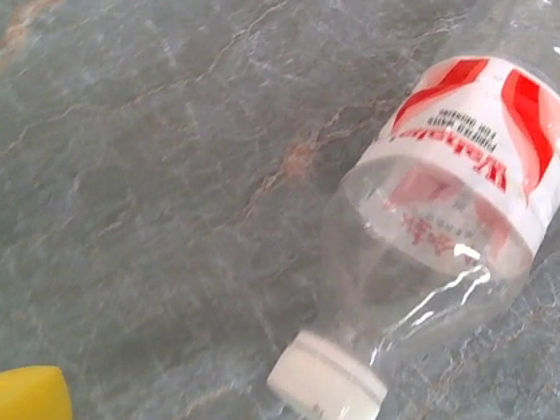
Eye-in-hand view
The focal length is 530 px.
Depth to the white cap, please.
about 5.5 in
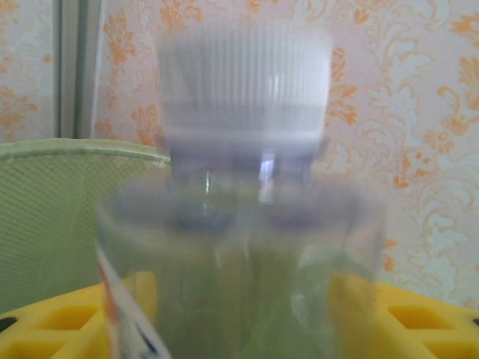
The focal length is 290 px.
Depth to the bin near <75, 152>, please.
about 6.2 in
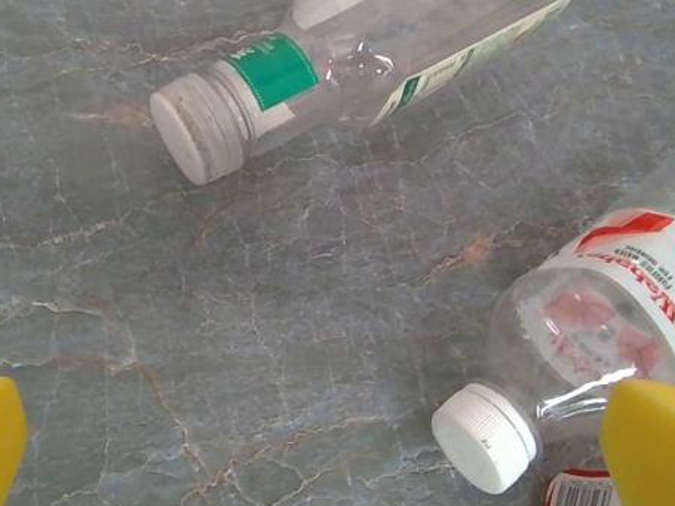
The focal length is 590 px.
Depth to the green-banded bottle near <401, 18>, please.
about 9.1 in
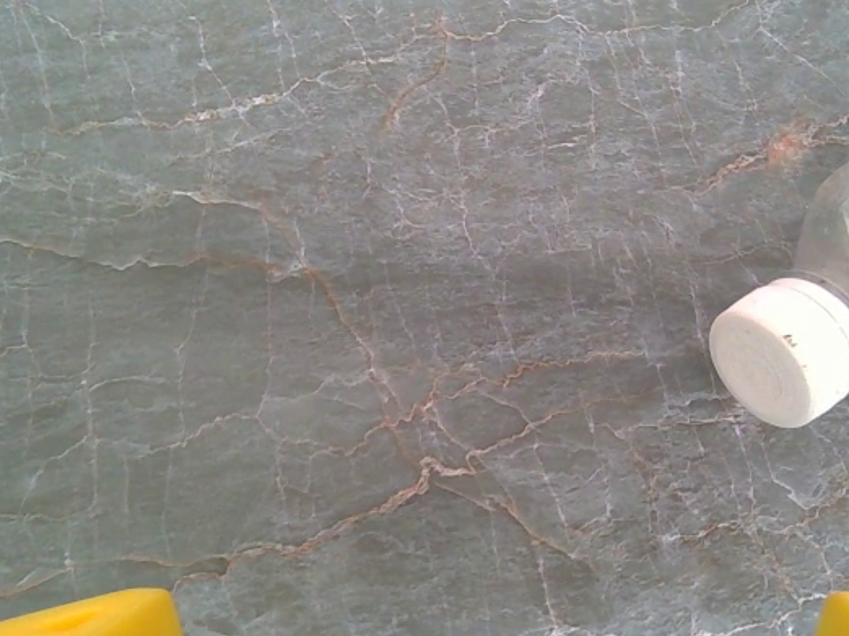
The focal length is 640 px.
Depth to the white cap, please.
about 5.3 in
